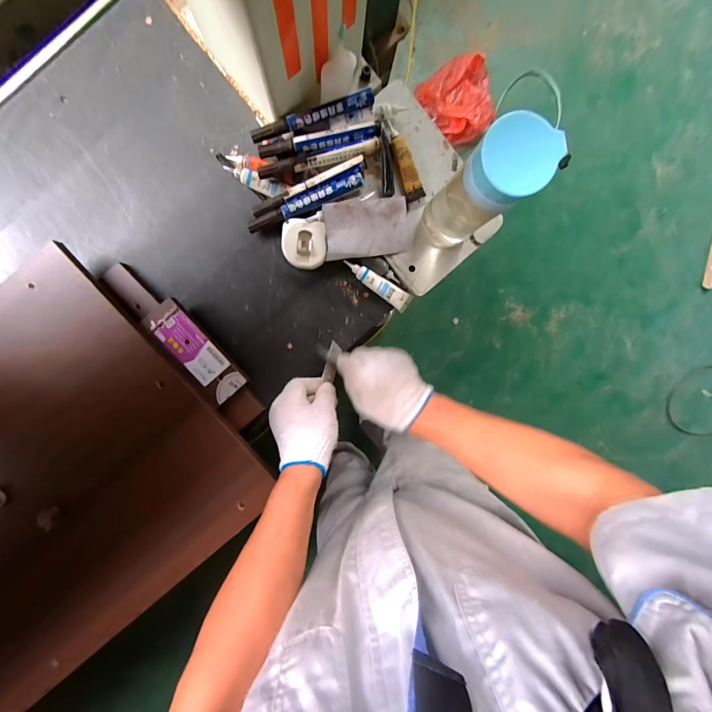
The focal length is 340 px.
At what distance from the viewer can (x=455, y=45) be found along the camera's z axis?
1274 millimetres

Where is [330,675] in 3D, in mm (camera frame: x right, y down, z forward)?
(-18, 227, 239)

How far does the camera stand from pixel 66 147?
0.47 metres

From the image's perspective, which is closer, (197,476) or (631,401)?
(197,476)

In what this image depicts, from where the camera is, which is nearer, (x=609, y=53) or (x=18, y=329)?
(x=18, y=329)

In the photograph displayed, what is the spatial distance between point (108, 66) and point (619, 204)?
1548 mm

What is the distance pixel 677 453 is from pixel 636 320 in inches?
21.79

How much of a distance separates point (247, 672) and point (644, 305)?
164.1 cm

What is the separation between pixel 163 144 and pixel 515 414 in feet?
4.25

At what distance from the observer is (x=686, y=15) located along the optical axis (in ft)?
4.00

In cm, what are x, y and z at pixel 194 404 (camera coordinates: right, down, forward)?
(-21.7, 6.5, 46.1)

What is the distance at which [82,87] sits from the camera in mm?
469

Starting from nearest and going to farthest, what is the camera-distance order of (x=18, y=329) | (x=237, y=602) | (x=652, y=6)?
(x=237, y=602) → (x=18, y=329) → (x=652, y=6)

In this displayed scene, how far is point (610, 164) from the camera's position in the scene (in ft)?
4.19

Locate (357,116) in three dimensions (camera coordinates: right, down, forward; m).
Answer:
(0.002, -0.316, 0.463)

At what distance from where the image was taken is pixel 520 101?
49.93 inches

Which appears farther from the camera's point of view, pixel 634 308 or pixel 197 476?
pixel 634 308

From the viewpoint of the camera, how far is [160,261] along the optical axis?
0.49 meters

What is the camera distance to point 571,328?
1333mm

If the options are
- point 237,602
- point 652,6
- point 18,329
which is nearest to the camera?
point 237,602

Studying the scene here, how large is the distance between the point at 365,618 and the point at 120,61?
2.338 ft

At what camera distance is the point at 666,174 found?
4.118 feet

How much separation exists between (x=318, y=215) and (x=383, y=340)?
87.7 cm
